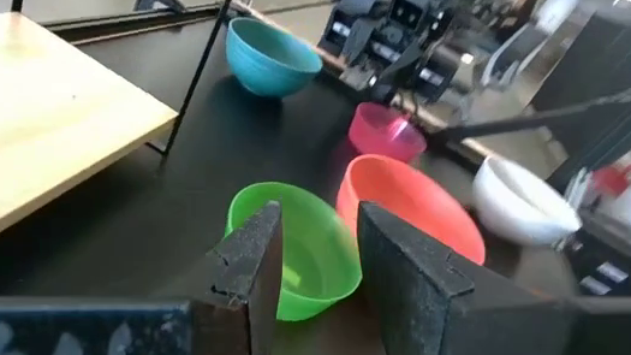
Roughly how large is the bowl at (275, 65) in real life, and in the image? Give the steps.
Real size ≈ 12.8 cm
Opposite edges: (226, 43), (309, 81)
Size in the image = sqrt((309 - 226)^2 + (81 - 43)^2) = 91 px
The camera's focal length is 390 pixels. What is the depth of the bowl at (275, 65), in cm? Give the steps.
Depth = focal length * real size / size in the image = 390 * 12.8 / 91 = 54.9 cm
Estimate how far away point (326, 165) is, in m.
0.51
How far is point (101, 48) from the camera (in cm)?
49.4
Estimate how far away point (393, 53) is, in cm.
54.0
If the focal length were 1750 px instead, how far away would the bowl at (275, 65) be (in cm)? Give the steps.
Depth = focal length * real size / size in the image = 1750 * 12.8 / 91 = 246.2 cm
